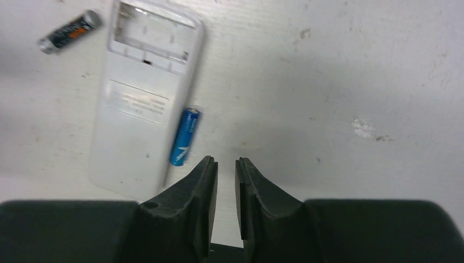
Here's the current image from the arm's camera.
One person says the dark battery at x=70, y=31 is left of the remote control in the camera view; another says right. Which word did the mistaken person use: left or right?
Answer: right
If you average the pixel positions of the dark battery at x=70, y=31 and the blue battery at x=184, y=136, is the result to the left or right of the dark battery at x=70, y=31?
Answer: right
